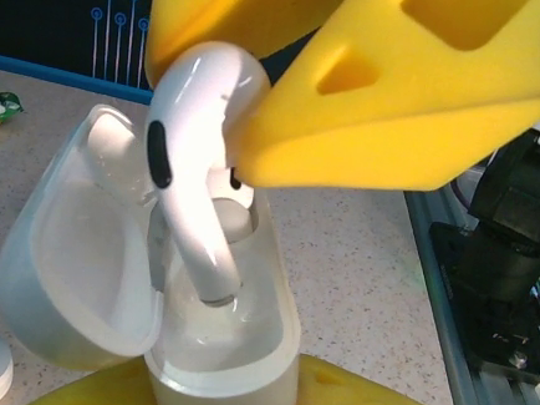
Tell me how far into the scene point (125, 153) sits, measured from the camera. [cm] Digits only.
8.0

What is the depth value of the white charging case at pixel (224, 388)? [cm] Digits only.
5.6

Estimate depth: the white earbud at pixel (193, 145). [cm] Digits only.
5.6

